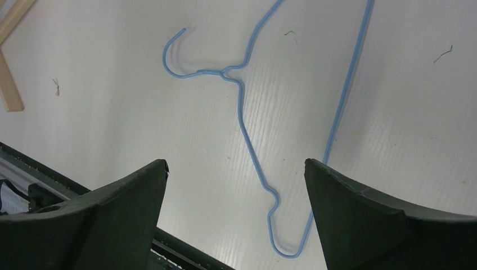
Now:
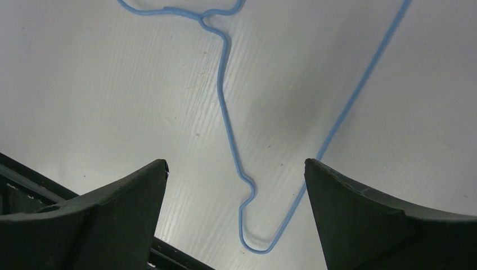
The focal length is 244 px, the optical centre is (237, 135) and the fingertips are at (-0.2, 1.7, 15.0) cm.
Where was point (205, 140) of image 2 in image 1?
[235, 162]
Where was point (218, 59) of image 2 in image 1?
[236, 99]
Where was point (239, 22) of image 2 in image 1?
[248, 72]
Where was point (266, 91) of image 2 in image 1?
[274, 117]
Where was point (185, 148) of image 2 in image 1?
[220, 170]
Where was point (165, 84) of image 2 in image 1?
[202, 123]
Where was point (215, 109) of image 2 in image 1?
[239, 136]
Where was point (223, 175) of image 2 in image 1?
[251, 189]
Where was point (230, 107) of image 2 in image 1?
[249, 132]
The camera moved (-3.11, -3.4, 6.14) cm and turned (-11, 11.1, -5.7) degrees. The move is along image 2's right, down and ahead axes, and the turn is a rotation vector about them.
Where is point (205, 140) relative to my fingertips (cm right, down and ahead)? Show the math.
Same point in image 1: (235, 162)
Lens distortion: small
With the camera's turn undone = (235, 162) rotated by (11, -11.1, 5.7) degrees = (187, 112)
Parallax in y = 112 - 140 = -28 px
Pixels from centre = 112 - 135 = -23 px
Depth = (focal length * move down - pixels from centre * move ahead) / parallax = (244 * (-3.4) - (-23) * 6.14) / (-28) = (-829.6 - (-141.22)) / (-28) = -688.38 / (-28) = 24.6 cm
Right of the camera = (x - centre x) * depth / focal length = (205 - 237) * 24.6 / 244 = -3.2 cm
Down from the camera = (y - centre y) * depth / focal length = (140 - 135) * 24.6 / 244 = 0.5 cm
Offset = (right, down, depth) - fingertips = (-3.2, 0.5, 24.6) - (-0.2, 1.7, 15.0) = (-3.0, -1.2, 9.6) cm
Between the fingers? no
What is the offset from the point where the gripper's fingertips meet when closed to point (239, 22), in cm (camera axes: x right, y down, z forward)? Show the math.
Same point in image 1: (248, 72)
Lens distortion: small
With the camera's turn undone = (248, 72) rotated by (11, -11.1, 5.7) degrees = (209, 17)
Parallax in x = 209 - 239 = -30 px
Pixels from centre = 209 - 237 = -28 px
Depth = (focal length * move right - pixels from centre * move ahead) / parallax = (244 * (-3.11) - (-28) * 6.14) / (-30) = (-758.84 - (-171.92)) / (-30) = -586.92 / (-30) = 19.6 cm
Right of the camera = (x - centre x) * depth / focal length = (239 - 237) * 19.6 / 244 = 0.2 cm
Down from the camera = (y - centre y) * depth / focal length = (22 - 135) * 19.6 / 244 = -9.1 cm
Offset = (right, down, depth) - fingertips = (0.2, -9.1, 19.6) - (-0.2, 1.7, 15.0) = (0.4, -10.8, 4.6) cm
Between the fingers? no
